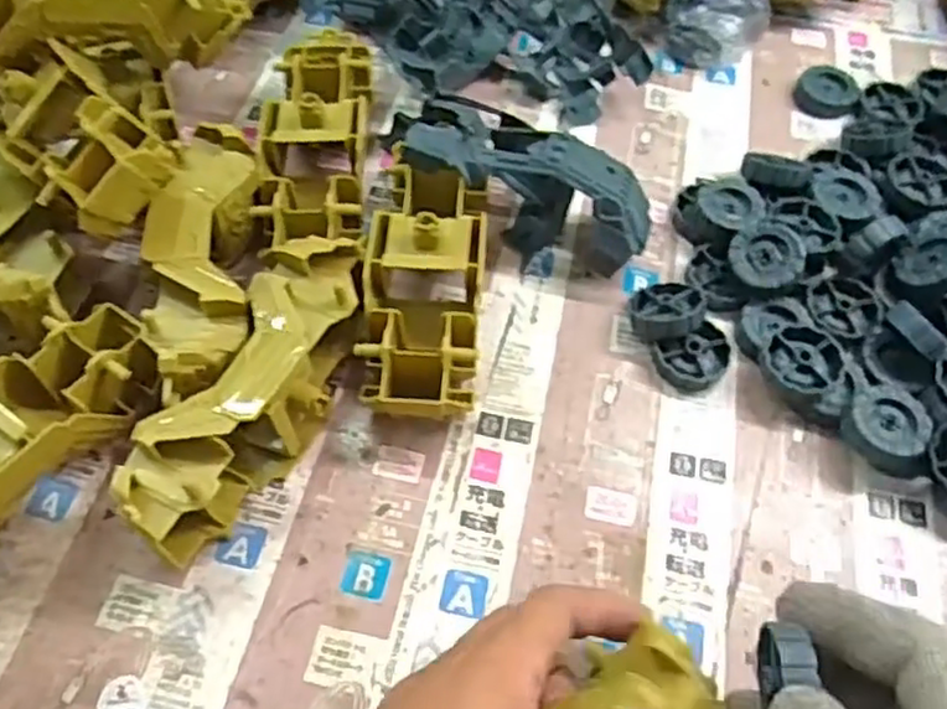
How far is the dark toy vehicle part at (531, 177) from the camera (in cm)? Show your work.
Opposite edges: (401, 141), (650, 227)
Actual size: about 14.4 cm
Apparent size = sqrt((650 - 401)^2 + (227 - 141)^2) = 263 px
Focal length: about 830 px
Depth = focal length * actual size / apparent size = 830 * 14.4 / 263 = 45.4 cm
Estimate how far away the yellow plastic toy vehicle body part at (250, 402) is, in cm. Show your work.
Opposite edges: (360, 247), (141, 532)
Actual size: about 16.7 cm
Apparent size = sqrt((360 - 141)^2 + (532 - 247)^2) = 359 px
Depth = focal length * actual size / apparent size = 830 * 16.7 / 359 = 38.6 cm
